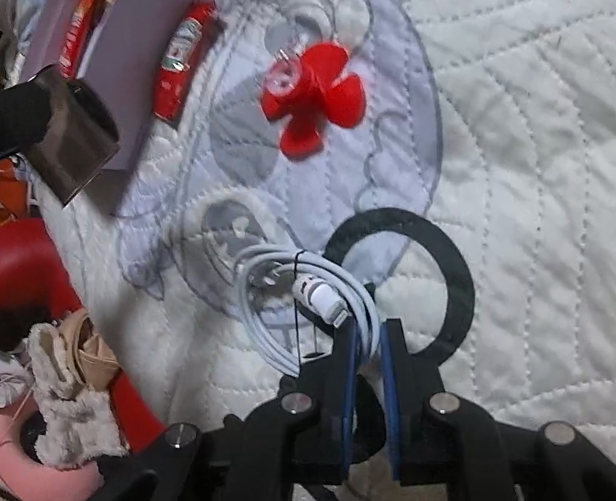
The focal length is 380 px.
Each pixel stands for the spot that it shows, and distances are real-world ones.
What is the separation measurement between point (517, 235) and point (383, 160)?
5.3 centimetres

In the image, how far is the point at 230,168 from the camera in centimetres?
17.0

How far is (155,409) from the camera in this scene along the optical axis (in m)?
0.210

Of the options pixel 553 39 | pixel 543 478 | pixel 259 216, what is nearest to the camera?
pixel 543 478

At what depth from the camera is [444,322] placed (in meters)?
0.117

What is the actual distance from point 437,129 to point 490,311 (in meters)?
0.064

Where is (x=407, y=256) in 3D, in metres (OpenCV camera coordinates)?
(0.034, 0.002, 0.125)

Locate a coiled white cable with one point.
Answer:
(300, 296)

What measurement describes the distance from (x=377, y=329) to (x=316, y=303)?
0.022m

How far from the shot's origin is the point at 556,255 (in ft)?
0.318

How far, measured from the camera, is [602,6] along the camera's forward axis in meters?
0.080

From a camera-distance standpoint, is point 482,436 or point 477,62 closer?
point 482,436

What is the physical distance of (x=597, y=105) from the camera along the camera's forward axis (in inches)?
3.42

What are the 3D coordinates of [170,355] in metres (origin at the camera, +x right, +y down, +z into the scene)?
(-0.078, 0.059, 0.198)

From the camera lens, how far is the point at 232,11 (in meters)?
0.176

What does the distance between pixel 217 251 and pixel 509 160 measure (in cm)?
13.0

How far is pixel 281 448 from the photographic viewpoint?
68mm

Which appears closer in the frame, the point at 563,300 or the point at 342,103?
the point at 563,300
